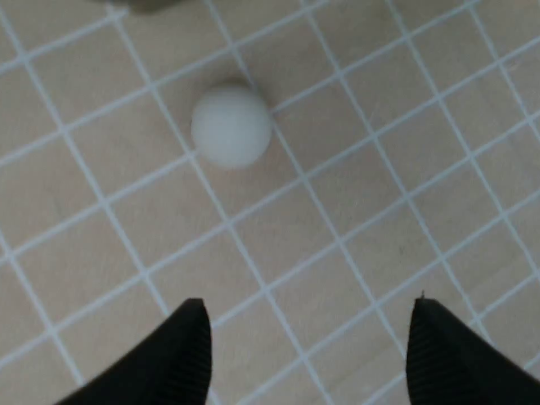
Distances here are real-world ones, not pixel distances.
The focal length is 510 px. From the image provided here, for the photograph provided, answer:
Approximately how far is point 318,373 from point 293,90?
0.154 meters

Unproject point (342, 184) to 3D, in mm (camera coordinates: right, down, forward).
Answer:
(41, -10, 282)

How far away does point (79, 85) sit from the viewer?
264 mm

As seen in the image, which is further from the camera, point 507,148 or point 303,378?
point 507,148

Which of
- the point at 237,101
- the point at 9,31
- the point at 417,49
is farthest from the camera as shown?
the point at 417,49

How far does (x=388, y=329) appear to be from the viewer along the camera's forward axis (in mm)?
275

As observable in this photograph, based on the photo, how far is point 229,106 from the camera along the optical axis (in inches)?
9.42

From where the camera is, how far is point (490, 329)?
285mm

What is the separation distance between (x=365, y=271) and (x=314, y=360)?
5.5cm

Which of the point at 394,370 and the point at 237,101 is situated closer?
the point at 237,101

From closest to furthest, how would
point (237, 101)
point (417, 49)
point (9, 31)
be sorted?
point (237, 101), point (9, 31), point (417, 49)

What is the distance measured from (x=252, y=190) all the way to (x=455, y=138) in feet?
0.416

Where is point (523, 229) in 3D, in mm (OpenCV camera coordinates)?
(152, 16, 297)

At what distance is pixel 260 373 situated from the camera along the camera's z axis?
0.260 meters

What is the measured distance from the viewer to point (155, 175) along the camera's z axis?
26.5 centimetres

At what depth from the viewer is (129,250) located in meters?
0.258

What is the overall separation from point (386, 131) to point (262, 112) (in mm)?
84

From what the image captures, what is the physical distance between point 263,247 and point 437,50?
159 mm

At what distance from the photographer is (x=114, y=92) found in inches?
10.50

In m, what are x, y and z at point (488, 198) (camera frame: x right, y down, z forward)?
(0.130, -0.002, 0.296)

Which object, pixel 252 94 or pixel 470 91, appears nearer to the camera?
pixel 252 94

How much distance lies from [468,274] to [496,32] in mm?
152

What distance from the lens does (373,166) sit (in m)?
0.286
